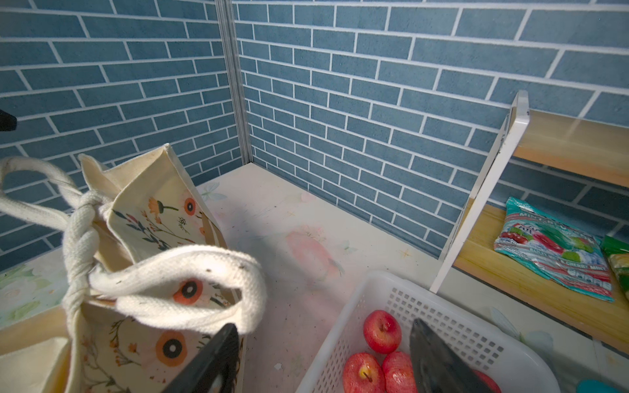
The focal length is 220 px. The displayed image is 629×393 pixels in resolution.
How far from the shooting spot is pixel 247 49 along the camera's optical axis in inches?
27.40

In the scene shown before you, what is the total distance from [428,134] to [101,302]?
55.5 cm

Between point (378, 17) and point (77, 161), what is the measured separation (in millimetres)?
762

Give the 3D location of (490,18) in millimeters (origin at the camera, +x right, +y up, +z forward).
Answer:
(272, 281, 355)

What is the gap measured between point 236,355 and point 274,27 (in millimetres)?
727

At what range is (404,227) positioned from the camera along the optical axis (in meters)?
0.627

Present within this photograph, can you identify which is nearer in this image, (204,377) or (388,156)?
(204,377)

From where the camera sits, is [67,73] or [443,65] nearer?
[443,65]

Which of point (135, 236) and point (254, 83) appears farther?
point (254, 83)

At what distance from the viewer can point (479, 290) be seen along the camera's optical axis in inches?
19.83

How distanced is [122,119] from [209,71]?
0.917 ft

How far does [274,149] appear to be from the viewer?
83.2 centimetres

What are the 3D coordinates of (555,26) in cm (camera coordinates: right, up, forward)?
(33.9, 24.3, 32.0)

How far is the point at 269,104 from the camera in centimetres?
74.2

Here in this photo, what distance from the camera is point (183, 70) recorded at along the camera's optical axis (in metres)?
0.649

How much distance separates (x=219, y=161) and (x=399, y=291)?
2.519 feet

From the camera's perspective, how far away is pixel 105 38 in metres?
0.504

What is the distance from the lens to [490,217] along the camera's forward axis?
43.5cm

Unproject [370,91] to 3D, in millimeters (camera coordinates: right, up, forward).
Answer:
(119, 250, 521)

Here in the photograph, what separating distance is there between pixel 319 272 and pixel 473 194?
373 mm

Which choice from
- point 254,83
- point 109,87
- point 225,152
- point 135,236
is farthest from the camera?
point 225,152

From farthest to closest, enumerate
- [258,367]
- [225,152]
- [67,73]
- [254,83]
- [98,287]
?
[225,152] > [254,83] > [67,73] > [258,367] > [98,287]

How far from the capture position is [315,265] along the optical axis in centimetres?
53.1
